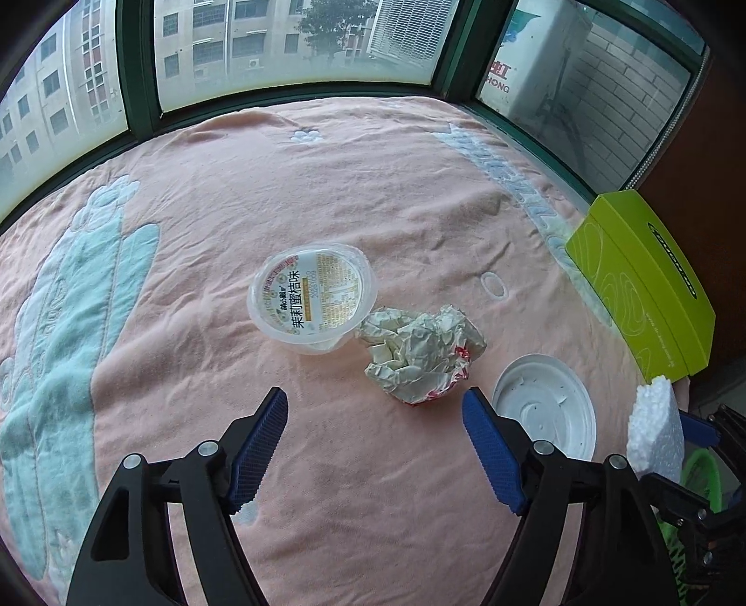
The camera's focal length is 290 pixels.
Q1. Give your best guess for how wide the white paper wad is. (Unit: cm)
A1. 4.1 centimetres

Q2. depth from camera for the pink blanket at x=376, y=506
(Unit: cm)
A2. 12.7 centimetres

